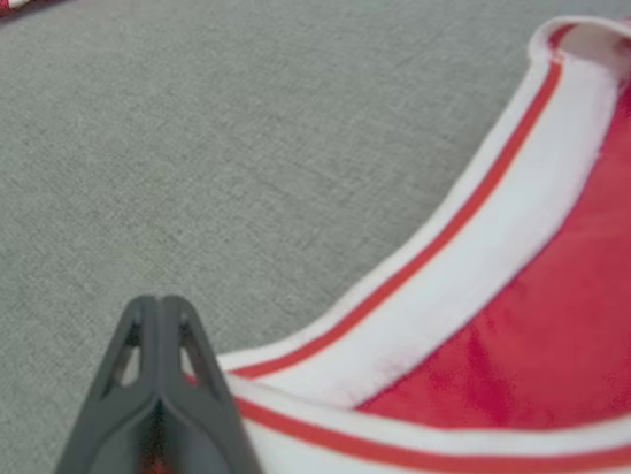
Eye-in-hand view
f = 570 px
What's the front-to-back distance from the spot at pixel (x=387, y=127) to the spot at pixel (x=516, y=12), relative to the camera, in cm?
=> 5.1cm
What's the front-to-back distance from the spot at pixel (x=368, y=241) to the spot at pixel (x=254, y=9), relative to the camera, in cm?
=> 11.4cm
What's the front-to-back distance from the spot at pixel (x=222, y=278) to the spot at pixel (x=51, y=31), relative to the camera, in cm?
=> 13.6cm
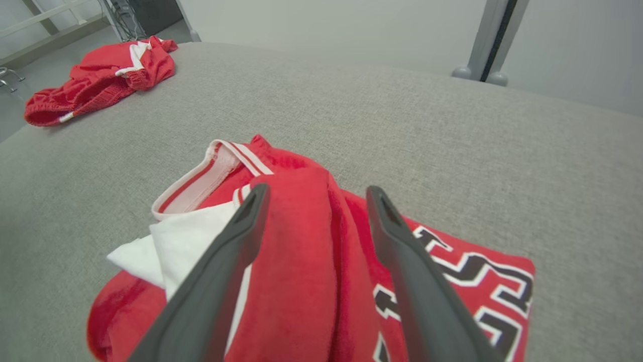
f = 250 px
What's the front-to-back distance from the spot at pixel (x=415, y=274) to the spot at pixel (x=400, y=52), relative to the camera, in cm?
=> 49.5cm
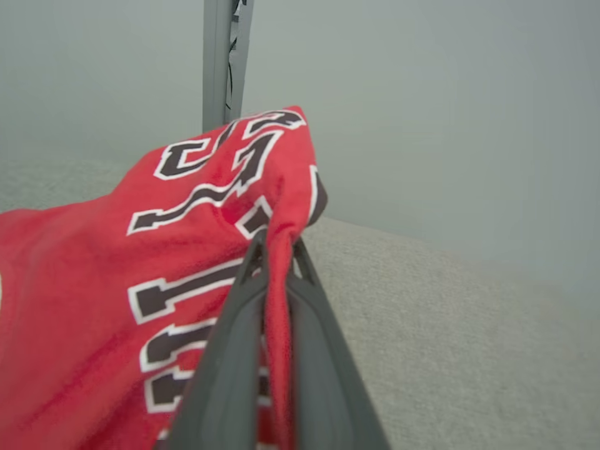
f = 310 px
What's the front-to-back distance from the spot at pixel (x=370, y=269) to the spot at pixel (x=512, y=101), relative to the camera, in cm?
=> 18.1cm
